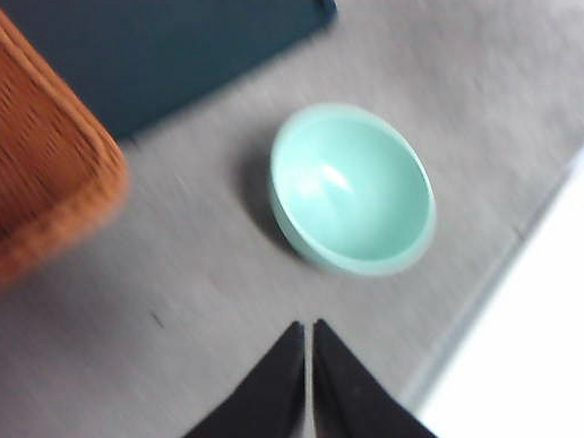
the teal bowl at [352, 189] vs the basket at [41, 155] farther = The teal bowl
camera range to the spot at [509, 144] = 50.5 cm
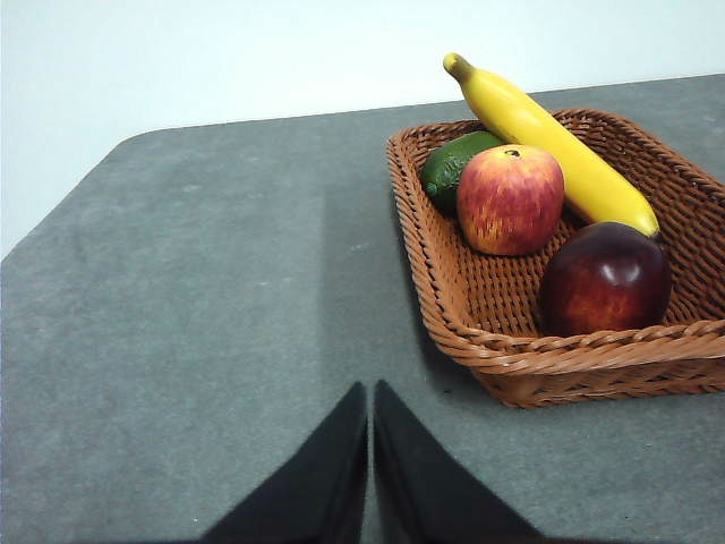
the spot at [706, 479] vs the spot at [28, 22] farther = The spot at [28, 22]
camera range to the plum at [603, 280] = 24.5 cm
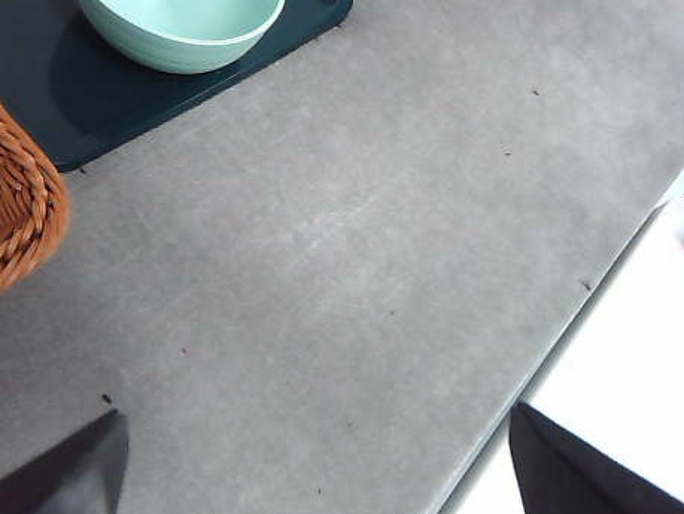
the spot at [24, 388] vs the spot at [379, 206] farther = The spot at [379, 206]
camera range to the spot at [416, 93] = 48.3 cm
